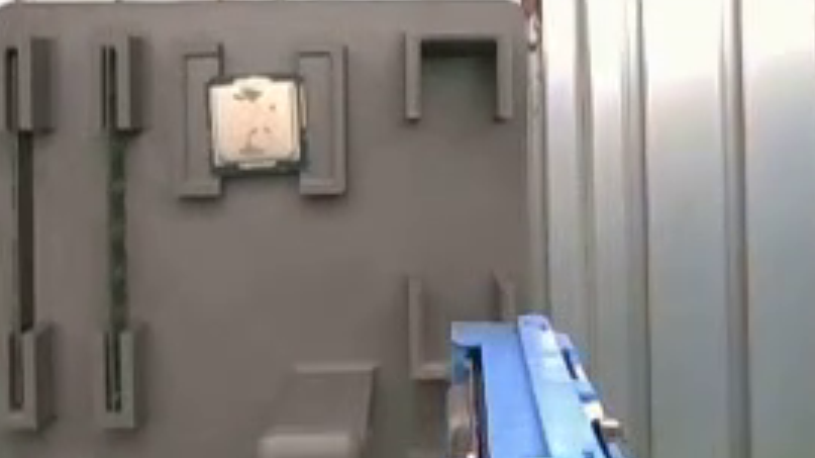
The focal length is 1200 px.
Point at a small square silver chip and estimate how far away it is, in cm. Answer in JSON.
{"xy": [249, 110], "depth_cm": 45.0}
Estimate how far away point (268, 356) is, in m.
0.462
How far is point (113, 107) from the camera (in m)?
0.445
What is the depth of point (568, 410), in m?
0.179
